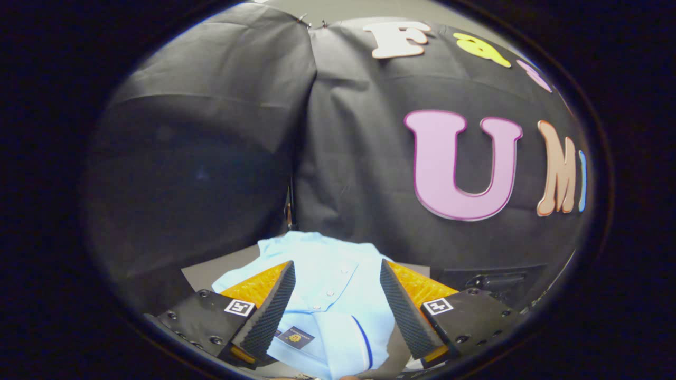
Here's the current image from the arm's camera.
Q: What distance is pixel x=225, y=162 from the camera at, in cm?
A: 27.4 cm
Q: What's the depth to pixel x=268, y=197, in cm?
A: 39.2 cm
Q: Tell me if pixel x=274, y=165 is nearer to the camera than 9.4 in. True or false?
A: false
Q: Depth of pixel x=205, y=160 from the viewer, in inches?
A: 9.3 in
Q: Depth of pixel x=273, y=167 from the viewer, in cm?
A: 38.8 cm
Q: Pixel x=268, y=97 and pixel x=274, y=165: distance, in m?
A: 0.197 m
